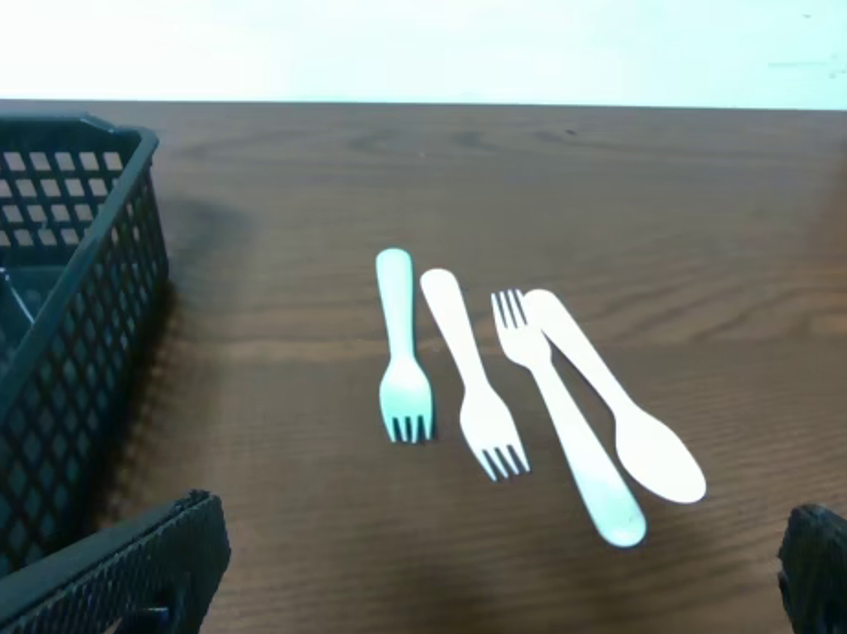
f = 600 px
Relative to the gripper, how far over to the left or right is the white utensil seen at (657, 459)?
Approximately 0.075 metres right.
Does the end effector have to travel left to line up with the black basket seen at (41, 250)? (yes/no)
yes
What forward distance along the tool axis separates the fingertips from the black basket seen at (41, 250)?
About 0.258 metres.
How far forward must the end effector still travel before its fingertips come level with the white utensil seen at (657, 459)?
0.162 metres more.
